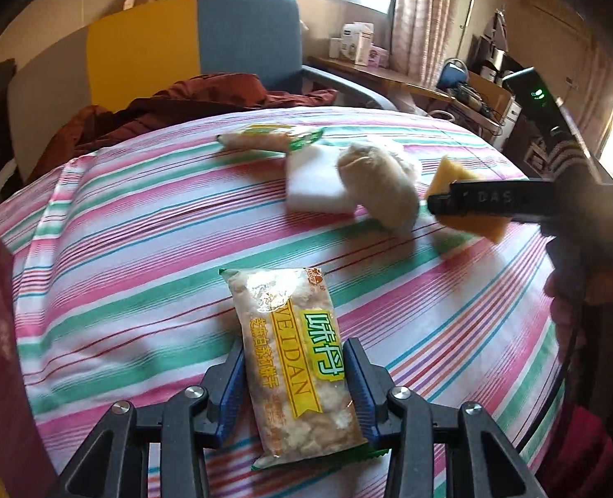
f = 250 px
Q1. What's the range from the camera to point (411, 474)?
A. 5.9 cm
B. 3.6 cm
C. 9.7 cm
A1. B

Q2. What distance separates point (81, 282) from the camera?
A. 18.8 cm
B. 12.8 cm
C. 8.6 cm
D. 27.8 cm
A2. B

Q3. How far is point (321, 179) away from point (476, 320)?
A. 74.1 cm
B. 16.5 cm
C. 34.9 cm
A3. B

